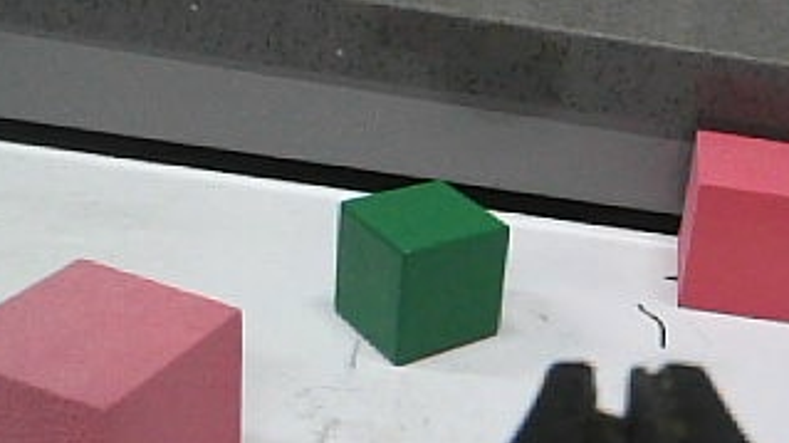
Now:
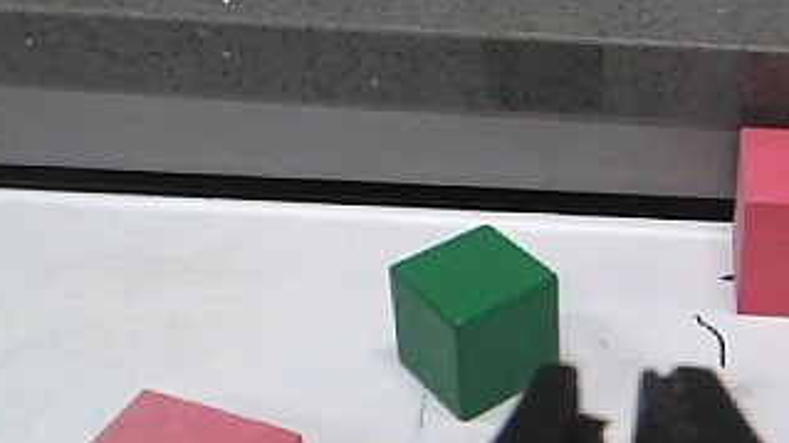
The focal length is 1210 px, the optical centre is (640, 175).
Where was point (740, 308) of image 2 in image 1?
[682, 302]
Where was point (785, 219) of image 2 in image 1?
[735, 207]
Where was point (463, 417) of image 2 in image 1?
[398, 361]
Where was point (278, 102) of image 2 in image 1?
[237, 65]
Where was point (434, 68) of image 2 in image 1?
[400, 43]
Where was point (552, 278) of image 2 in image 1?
[504, 230]
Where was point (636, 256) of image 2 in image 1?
[581, 251]
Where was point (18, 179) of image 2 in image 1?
out of view
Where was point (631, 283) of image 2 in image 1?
[575, 272]
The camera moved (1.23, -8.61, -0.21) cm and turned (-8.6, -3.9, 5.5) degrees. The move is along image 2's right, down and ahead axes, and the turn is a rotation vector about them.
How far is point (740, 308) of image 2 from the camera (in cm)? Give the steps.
Match in image 1: (682, 302)
Lens distortion: small
Without the rotation = (682, 302) rotated by (8.6, 3.9, -5.5) degrees = (768, 112)
Shift in y = 112 - 308 = -196 px
Pixels from centre = 112 - 175 = -63 px
Depth = (focal length × move down - pixels from centre × move ahead) / shift = (1210 × (-8.61) - (-63) × (-0.21)) / (-196) = (-10418.1 - 13.23) / (-196) = -10431.33 / (-196) = 53.2 cm
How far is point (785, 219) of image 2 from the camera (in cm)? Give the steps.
Match in image 1: (735, 207)
Lens distortion: small
Without the rotation = (735, 207) rotated by (8.6, 3.9, -5.5) degrees = (813, 11)
Shift in y = 11 - 219 = -208 px
Pixels from centre = 11 - 175 = -164 px
Depth = (focal length × move down - pixels from centre × move ahead) / shift = (1210 × (-8.61) - (-164) × (-0.21)) / (-208) = (-10418.1 - 34.44) / (-208) = -10452.54 / (-208) = 50.3 cm
